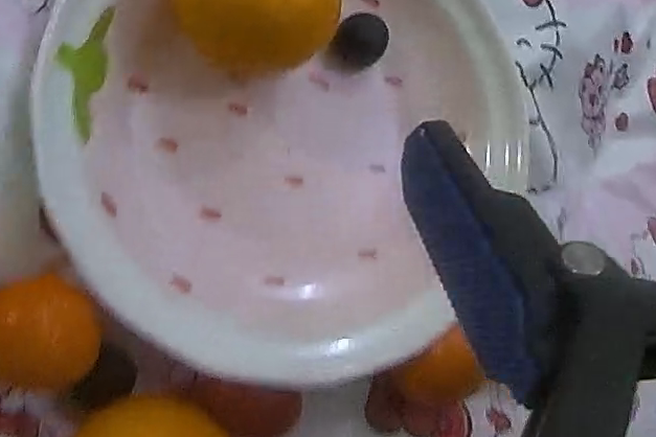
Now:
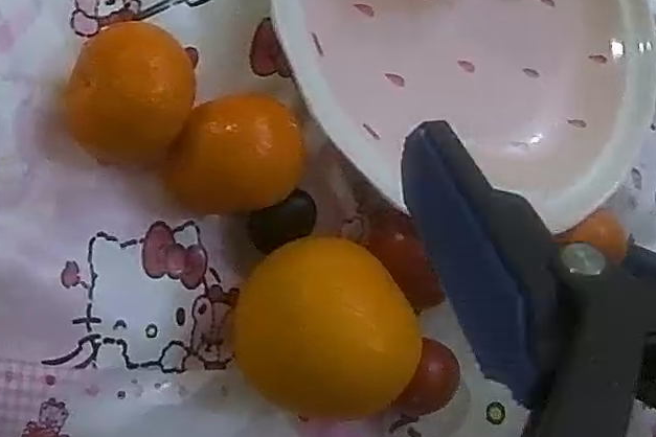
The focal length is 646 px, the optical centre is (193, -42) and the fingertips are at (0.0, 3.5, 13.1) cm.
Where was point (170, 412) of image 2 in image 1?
out of view
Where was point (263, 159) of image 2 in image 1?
[53, 344]
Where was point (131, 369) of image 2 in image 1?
out of view
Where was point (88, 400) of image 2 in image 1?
out of view
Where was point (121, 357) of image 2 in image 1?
out of view
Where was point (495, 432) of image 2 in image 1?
out of view
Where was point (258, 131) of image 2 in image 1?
[40, 321]
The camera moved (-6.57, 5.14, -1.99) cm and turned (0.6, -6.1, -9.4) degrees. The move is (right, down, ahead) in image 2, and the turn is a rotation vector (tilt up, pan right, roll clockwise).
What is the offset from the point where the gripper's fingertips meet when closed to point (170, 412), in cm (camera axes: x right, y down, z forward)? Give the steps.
Match in image 1: out of view, so can't triangulate
Estimated depth ≈ 17.3 cm
Right of the camera ≈ -0.8 cm
Down from the camera ≈ 14.8 cm
Offset = (right, down, depth) - fingertips = (-0.8, 14.8, 17.3) - (0.0, 3.5, 13.1) = (-0.8, 11.3, 4.2) cm
If I closed now, would that point be between the fingertips? no
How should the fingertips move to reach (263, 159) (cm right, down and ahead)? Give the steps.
Match in image 1: (53, 344)
Lens distortion: too large to triangulate
Estimated depth ≈ 19.0 cm
Right of the camera ≈ 2.1 cm
Down from the camera ≈ 6.1 cm
Offset = (right, down, depth) - fingertips = (2.1, 6.1, 19.0) - (0.0, 3.5, 13.1) = (2.1, 2.6, 5.9) cm
If I closed now, would that point be between the fingertips? no
